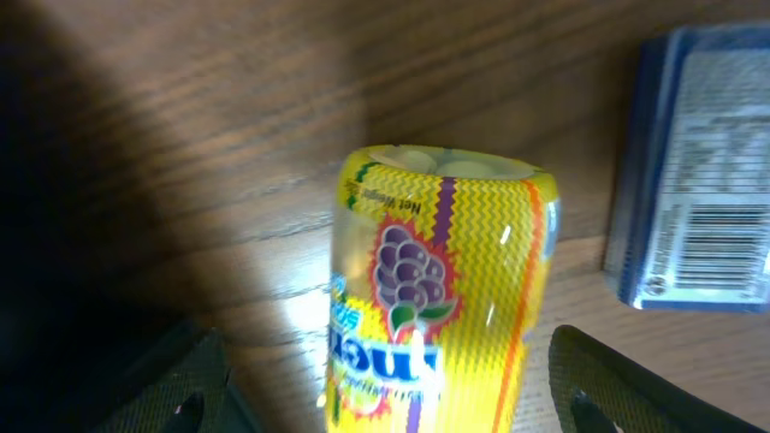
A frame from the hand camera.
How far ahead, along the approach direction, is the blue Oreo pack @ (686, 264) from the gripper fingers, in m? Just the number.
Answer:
0.021
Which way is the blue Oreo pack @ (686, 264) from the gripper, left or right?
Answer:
right
